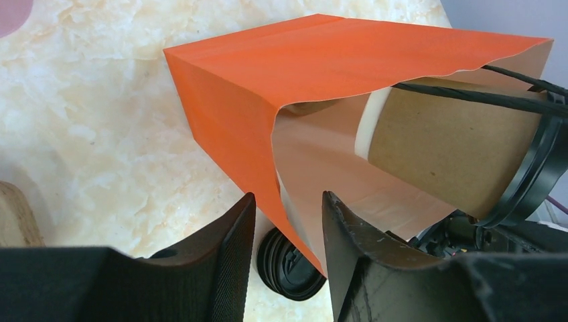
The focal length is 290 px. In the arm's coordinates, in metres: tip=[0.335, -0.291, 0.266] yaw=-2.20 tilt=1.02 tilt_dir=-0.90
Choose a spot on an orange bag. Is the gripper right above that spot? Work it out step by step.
Orange bag: pixel (343, 65)
Where the gripper would land: (285, 198)
Gap right in the image ≈ 0.038 m
Gap up in the image ≈ 0.080 m
Image right, in the arm's axes = (cos(yaw), sin(yaw)) = (cos(-2.20), sin(-2.20)) = (-0.589, -0.808)
Image up, in the arm's axes = (-sin(yaw), cos(yaw)) = (0.808, -0.589)
Move = gap right × image right + gap up × image up = 0.038 × (-0.589, -0.808) + 0.080 × (0.808, -0.589) = (0.042, -0.078) m
New position = tip + move = (0.335, -0.291) + (0.042, -0.078) = (0.377, -0.369) m
Distance to move = √(0.042² + (-0.078)²) = 0.089 m
Lined up (within 0.02 m)? 0.089 ≥ 0.02, so no
